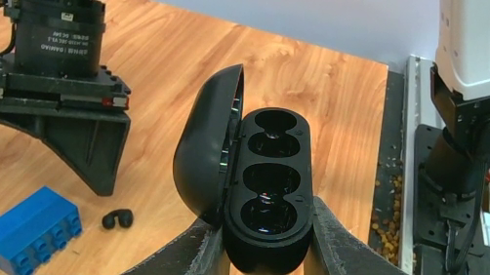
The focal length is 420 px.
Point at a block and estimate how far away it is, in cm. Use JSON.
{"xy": [31, 232], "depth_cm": 32.2}
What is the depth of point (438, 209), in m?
0.444
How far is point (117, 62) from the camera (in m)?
0.567
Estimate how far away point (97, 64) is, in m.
0.314
